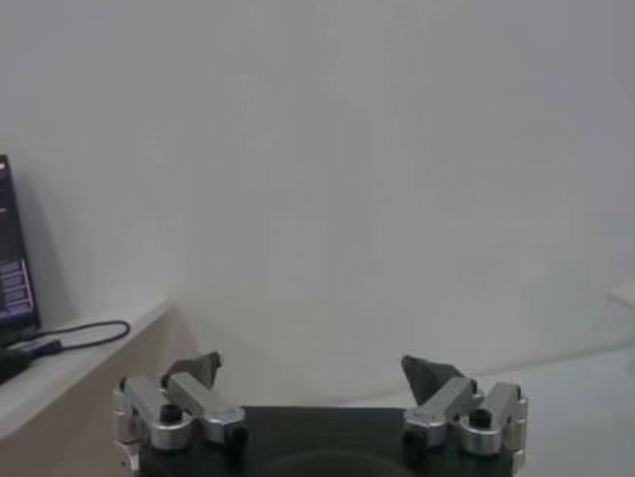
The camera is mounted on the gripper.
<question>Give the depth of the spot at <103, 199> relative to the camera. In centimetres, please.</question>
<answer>66.9 centimetres.</answer>
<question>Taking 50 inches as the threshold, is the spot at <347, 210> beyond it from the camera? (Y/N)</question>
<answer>N.</answer>
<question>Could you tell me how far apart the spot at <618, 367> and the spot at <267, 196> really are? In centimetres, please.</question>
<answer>47.7 centimetres.</answer>
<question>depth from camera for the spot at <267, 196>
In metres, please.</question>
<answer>0.643 metres.</answer>
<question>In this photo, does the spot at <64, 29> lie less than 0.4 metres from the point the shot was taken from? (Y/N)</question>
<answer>N.</answer>
